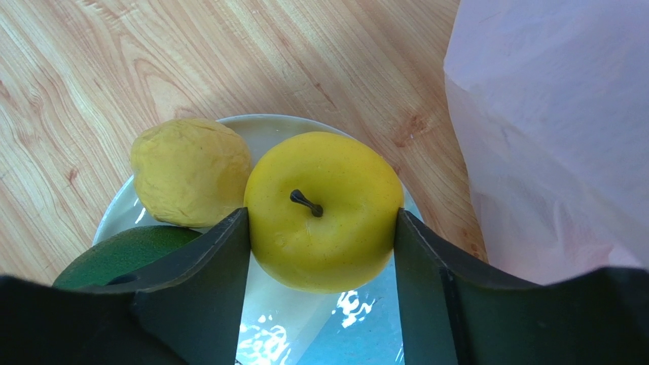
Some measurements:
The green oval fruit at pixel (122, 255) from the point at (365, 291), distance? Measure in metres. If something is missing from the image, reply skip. 0.134
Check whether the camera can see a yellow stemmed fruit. yes
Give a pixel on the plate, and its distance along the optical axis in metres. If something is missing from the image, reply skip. (259, 122), 0.201 metres
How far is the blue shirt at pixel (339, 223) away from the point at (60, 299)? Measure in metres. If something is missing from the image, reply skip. skip
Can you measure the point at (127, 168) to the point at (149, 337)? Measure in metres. 0.176
